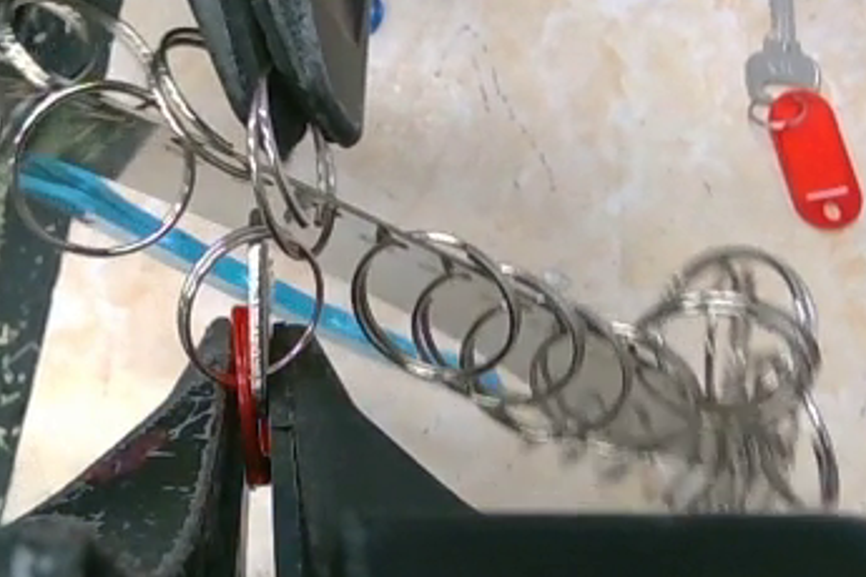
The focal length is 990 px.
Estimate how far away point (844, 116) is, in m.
0.331
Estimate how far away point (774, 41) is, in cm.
34.1
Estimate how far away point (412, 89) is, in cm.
34.6
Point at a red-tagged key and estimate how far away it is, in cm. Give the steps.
Pixel: (817, 166)
Opposite edges: (791, 90), (836, 226)
Size in the image = sqrt((836 - 791)^2 + (226 - 90)^2) = 143 px
Physical size: about 4.8 cm
Depth = focal length * physical size / size in the image = 990 * 4.8 / 143 = 33.2 cm
